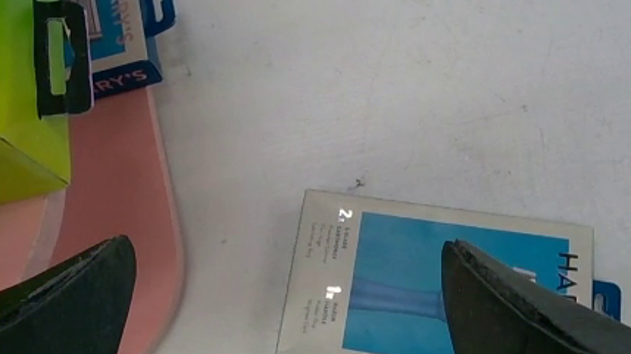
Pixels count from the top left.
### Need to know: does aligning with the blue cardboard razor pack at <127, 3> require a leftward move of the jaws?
yes

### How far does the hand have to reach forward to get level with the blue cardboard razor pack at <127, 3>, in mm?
289 millimeters along the approach axis.

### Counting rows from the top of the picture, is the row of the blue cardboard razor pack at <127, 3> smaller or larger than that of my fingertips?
The row number is smaller for the blue cardboard razor pack at <127, 3>.

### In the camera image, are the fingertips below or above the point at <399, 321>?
In the camera image, the fingertips are above the point at <399, 321>.

